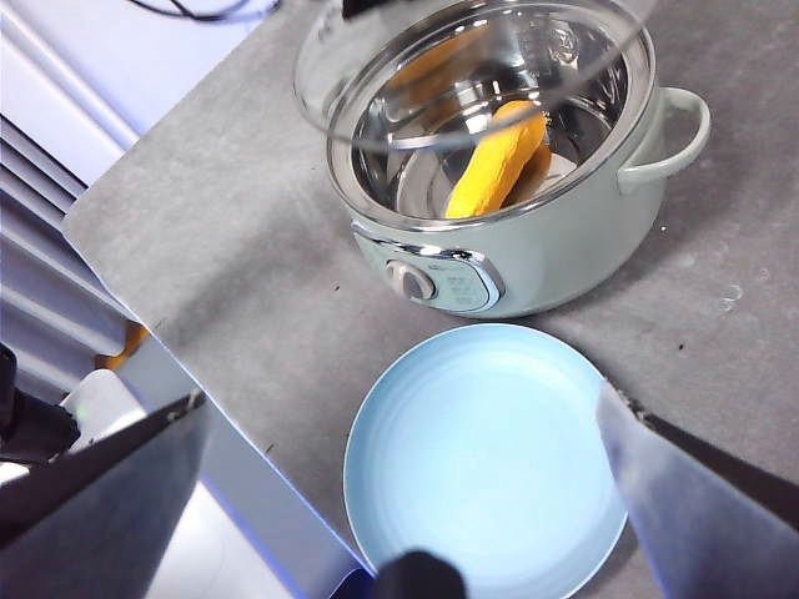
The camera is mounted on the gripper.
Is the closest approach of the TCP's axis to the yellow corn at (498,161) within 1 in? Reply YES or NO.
NO
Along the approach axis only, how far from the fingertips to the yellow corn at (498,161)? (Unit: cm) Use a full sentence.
The forward distance from the fingertips along the approach axis to the yellow corn at (498,161) is 32.0 cm.
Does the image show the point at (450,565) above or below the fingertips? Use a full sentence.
The point at (450,565) appears below the fingertips in the image.
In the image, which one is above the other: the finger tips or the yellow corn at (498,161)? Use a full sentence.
The yellow corn at (498,161) appears above the finger tips in the image.
